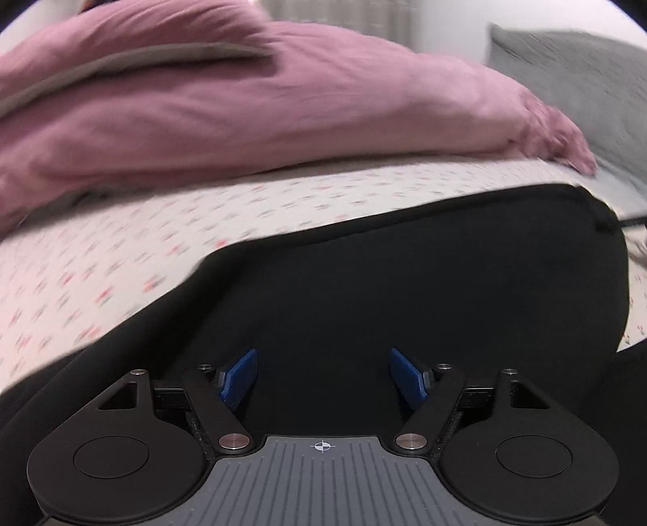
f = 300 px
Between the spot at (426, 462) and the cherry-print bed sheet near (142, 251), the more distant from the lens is the cherry-print bed sheet near (142, 251).
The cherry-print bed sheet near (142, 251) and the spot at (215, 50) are 27.6 centimetres apart.
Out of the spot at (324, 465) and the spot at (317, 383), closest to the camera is the spot at (324, 465).
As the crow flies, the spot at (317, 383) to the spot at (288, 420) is 2.6 centimetres.
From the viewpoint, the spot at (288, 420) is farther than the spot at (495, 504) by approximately 8.1 centimetres.
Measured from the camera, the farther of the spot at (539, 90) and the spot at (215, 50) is the spot at (539, 90).
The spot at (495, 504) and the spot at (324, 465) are 3.5 centimetres apart.
